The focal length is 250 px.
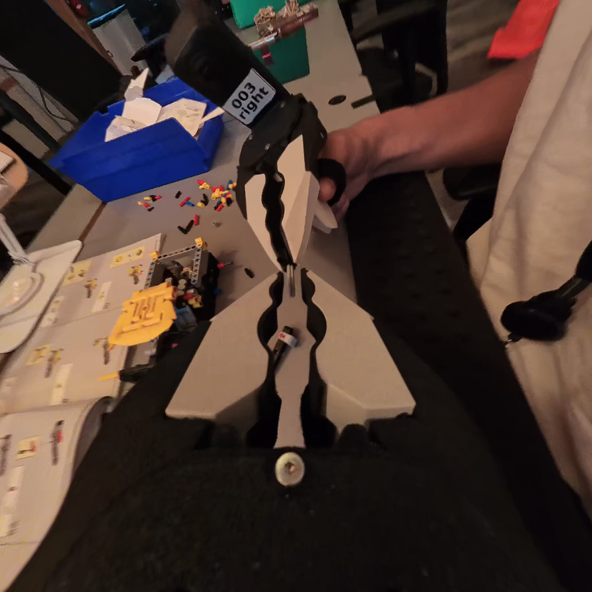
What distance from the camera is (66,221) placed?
1.811ft

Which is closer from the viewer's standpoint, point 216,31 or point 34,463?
point 216,31

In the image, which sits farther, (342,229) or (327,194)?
(342,229)

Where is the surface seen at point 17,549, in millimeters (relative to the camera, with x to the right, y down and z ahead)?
(-237, 216, 211)

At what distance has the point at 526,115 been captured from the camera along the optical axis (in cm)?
19.0

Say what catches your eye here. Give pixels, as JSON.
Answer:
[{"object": "half-built model", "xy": [179, 288]}]

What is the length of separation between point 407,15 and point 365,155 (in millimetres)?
788

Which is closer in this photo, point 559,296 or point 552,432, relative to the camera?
point 559,296

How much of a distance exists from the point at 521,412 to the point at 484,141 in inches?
10.86

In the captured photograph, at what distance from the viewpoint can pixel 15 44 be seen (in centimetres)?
88.7

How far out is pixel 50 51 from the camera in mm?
985

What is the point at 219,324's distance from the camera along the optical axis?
9.2 cm

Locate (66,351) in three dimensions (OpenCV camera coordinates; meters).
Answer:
(-0.302, 0.073, 0.326)

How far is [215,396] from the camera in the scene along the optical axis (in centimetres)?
6.8

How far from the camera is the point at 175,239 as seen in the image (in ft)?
1.310

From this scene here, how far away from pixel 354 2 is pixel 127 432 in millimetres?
1563

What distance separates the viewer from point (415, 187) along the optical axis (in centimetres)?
28.4

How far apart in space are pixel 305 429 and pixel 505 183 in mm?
271
